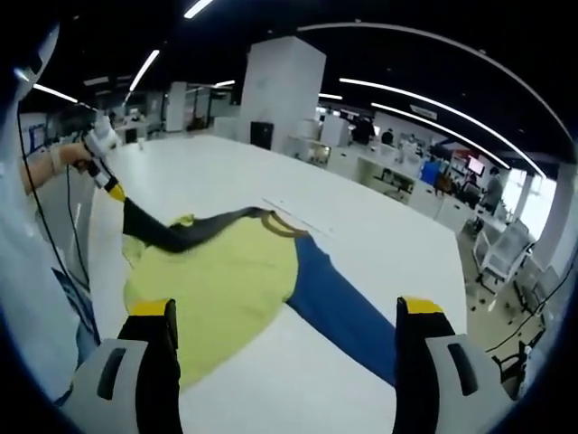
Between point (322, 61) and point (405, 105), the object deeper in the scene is point (405, 105).
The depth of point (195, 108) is 541.5 centimetres.
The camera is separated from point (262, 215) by 54.6 centimetres.
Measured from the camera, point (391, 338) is 25.1 centimetres away.
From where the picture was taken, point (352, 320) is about 28.8 centimetres away.
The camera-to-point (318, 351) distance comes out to 23.5 centimetres.
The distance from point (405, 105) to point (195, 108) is 714.8 centimetres.
